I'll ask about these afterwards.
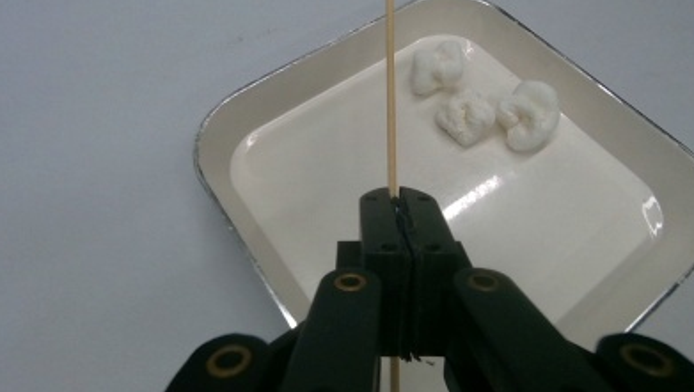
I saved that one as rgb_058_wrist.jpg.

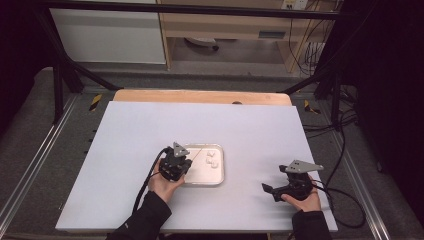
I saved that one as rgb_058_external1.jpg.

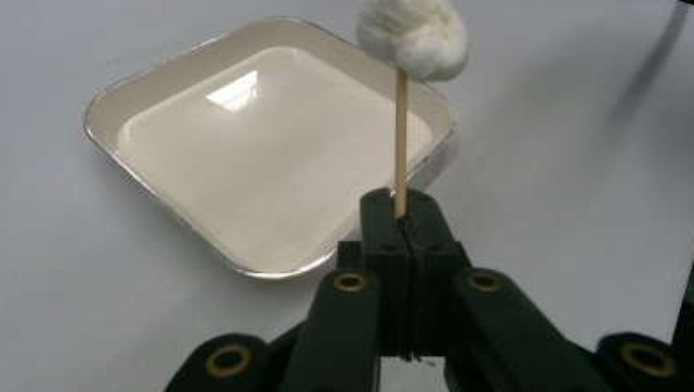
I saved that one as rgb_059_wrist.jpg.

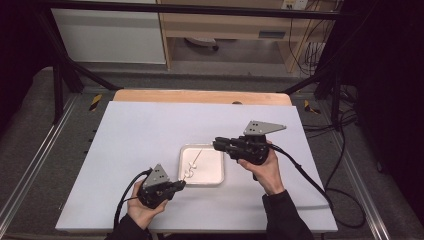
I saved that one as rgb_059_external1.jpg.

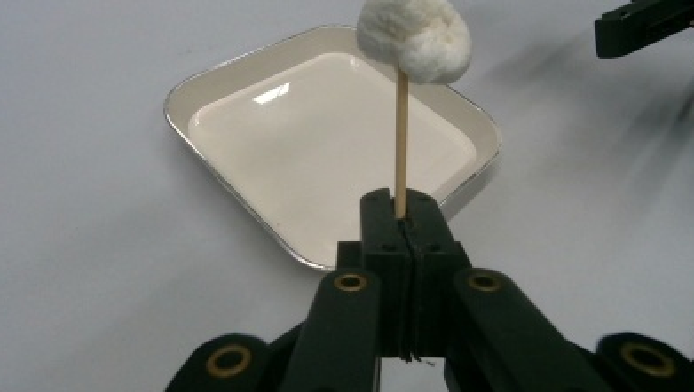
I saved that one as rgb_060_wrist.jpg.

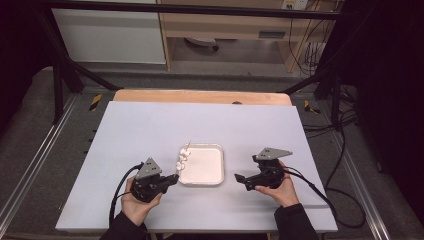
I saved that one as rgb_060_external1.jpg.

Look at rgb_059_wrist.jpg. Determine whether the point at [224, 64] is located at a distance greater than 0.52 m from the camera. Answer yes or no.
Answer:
No.
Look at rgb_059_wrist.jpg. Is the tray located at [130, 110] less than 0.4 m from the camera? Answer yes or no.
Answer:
Yes.
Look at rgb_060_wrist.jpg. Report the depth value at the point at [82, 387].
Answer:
0.141 m.
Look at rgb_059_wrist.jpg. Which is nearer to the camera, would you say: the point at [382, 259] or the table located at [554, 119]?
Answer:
The point at [382, 259].
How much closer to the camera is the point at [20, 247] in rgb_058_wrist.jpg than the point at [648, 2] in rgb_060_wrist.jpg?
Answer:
0.036 m.
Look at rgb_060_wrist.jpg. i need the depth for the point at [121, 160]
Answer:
0.203 m.
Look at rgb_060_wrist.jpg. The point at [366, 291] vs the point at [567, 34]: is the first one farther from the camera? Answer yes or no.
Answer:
No.
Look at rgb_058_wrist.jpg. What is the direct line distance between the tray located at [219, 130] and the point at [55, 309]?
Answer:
0.086 m.
